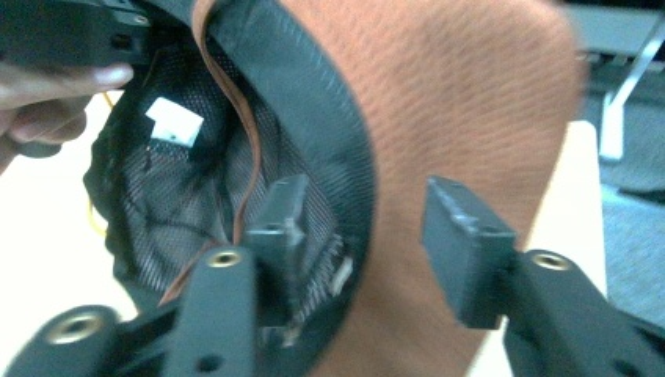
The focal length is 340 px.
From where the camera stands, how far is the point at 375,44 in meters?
0.144

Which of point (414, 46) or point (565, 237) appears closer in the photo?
point (414, 46)

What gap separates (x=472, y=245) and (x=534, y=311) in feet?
0.055

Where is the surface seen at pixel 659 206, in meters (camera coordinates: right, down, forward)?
(1.059, 0.060, 1.096)

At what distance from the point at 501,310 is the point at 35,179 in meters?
0.566

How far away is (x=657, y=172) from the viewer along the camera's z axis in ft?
3.955

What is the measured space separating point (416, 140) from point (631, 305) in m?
1.102

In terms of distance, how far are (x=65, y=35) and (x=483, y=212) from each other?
166 mm

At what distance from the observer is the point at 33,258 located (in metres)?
0.354

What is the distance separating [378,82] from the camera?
144 mm

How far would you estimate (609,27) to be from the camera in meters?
1.328

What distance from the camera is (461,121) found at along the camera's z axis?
0.154 m

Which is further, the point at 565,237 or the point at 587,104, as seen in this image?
the point at 587,104

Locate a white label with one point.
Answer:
(173, 121)

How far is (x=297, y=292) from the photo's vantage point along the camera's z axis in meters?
0.079

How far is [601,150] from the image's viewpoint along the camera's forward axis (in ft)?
4.163

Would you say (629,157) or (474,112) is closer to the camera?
(474,112)

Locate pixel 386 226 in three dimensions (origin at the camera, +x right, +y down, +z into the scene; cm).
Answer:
(2.5, 1.8, 15.4)
